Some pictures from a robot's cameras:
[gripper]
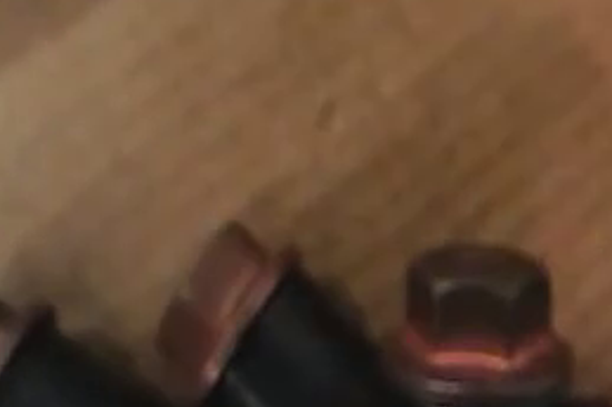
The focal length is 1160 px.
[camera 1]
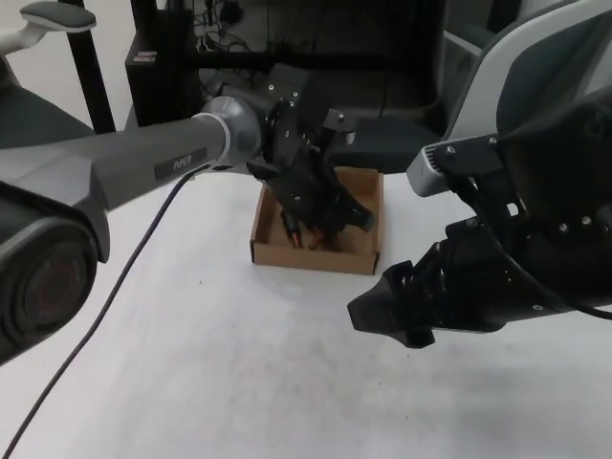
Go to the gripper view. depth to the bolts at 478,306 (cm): 10.3
